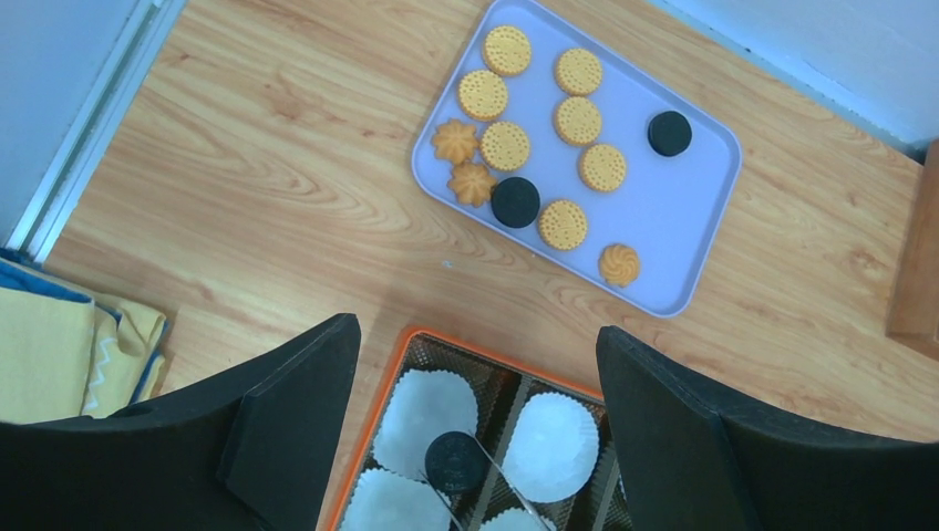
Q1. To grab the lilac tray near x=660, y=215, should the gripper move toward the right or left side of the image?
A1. Right.

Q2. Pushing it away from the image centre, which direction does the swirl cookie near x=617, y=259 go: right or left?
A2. Right.

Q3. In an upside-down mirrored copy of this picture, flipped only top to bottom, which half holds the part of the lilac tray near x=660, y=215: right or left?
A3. Right.

